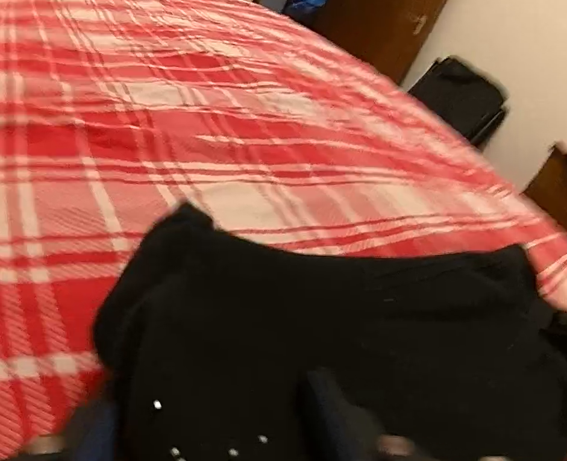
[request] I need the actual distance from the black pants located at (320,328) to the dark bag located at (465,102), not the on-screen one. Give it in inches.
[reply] It's about 95.2 in.
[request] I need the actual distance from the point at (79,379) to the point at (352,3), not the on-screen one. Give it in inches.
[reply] It's about 125.6 in.
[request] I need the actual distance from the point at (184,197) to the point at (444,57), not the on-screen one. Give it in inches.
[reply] It's about 104.7 in.
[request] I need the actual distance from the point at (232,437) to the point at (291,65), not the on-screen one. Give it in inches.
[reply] It's about 21.7 in.
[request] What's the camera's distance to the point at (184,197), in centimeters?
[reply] Roughly 20.2 cm.
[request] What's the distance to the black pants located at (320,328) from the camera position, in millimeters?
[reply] The depth is 128 mm.
